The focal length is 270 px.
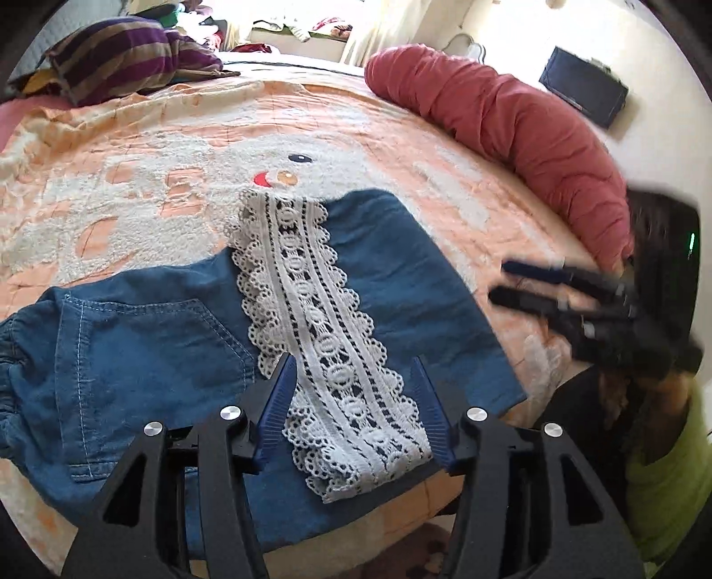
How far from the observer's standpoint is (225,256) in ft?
0.570

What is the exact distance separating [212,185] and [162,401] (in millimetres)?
229

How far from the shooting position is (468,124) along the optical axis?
0.609 m

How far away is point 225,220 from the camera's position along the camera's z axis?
0.221 m

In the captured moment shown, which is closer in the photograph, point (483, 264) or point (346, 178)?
point (483, 264)

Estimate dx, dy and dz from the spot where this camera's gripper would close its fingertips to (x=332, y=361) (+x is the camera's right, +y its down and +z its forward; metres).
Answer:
(-0.012, 0.002, 0.015)

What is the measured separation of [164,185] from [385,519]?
358 mm

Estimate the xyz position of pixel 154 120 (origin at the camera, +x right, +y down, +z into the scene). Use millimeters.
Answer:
(-344, -300, 303)

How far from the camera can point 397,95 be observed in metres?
0.720

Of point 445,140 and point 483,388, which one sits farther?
point 445,140

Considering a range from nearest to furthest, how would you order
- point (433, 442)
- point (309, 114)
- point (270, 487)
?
point (433, 442), point (270, 487), point (309, 114)

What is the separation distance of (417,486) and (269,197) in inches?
8.84

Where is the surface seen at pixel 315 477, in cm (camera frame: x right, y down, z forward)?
(-1.8, 8.8, 10.9)

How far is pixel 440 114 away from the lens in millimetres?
662

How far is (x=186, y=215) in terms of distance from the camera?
21.2 cm

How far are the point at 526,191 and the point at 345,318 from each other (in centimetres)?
71.1

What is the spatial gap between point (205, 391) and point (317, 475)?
72 millimetres

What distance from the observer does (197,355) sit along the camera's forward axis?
133 millimetres

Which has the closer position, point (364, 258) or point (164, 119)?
point (364, 258)

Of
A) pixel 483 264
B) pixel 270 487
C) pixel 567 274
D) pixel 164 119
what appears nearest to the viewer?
pixel 270 487

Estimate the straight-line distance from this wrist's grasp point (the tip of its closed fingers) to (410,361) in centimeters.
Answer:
5.2

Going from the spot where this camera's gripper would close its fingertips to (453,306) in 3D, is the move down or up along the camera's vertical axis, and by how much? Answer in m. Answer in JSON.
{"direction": "up", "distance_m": 0.025}

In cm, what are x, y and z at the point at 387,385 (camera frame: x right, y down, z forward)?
(1.9, 5.2, 14.8)

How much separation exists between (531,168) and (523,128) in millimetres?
124

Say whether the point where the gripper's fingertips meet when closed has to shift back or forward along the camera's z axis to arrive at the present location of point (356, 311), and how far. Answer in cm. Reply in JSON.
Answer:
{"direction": "forward", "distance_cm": 4.2}

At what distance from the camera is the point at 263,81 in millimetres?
466

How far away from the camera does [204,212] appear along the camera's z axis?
22.1 centimetres
